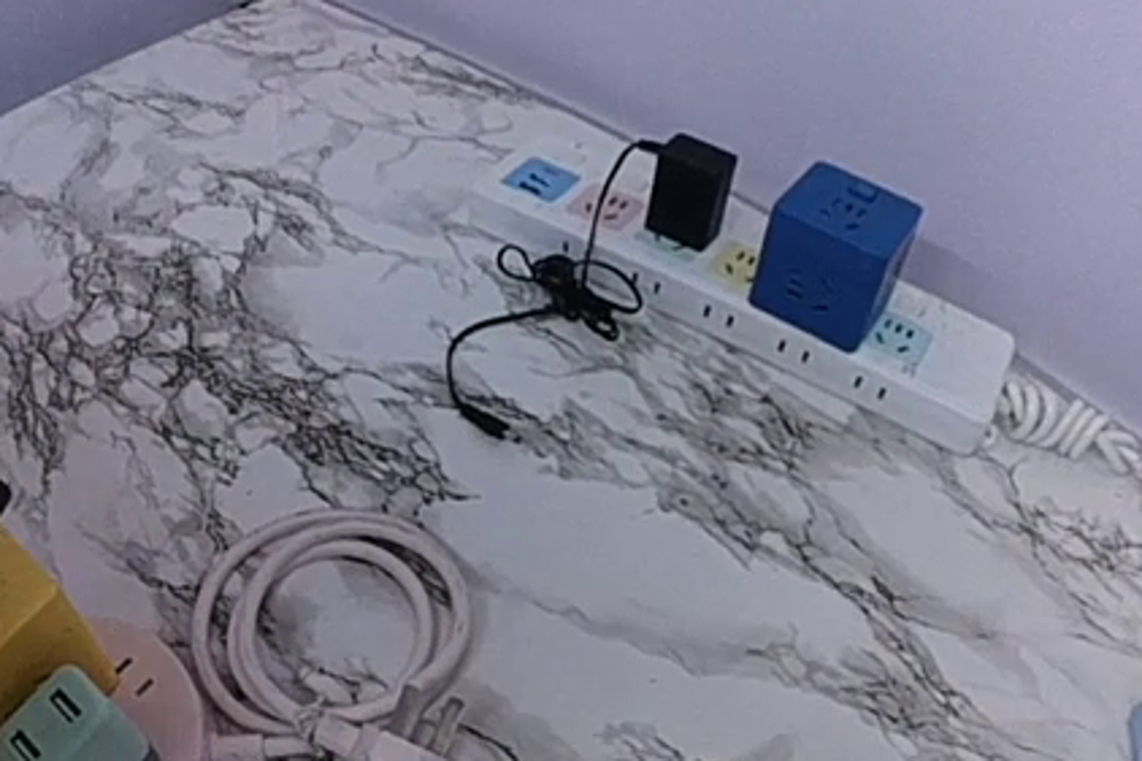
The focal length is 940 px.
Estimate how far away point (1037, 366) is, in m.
0.525
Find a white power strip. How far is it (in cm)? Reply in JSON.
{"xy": [932, 369], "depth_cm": 44.4}
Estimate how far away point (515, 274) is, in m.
0.491
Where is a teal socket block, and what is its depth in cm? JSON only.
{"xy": [71, 754], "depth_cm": 22.8}
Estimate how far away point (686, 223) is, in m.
0.469
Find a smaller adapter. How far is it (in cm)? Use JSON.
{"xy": [691, 185], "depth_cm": 45.1}
